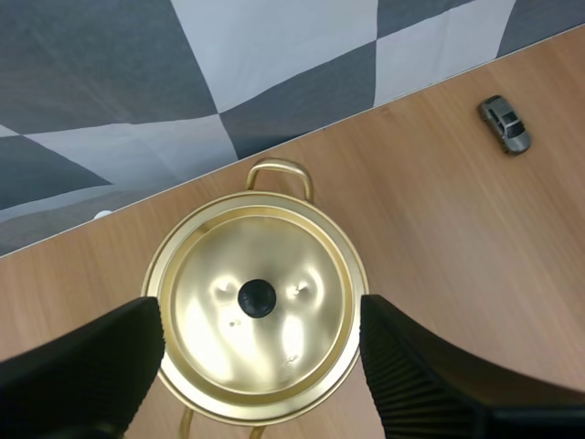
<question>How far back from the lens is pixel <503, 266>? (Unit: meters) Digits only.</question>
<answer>0.344</answer>
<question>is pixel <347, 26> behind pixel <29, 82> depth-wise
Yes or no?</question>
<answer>Yes</answer>
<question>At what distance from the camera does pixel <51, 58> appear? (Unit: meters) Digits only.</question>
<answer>0.222</answer>
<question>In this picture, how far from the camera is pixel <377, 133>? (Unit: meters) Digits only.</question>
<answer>0.377</answer>
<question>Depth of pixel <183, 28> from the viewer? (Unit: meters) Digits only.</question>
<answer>0.235</answer>
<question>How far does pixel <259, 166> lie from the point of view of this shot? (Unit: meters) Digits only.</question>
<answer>0.275</answer>
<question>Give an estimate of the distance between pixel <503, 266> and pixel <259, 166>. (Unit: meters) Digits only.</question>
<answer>0.255</answer>
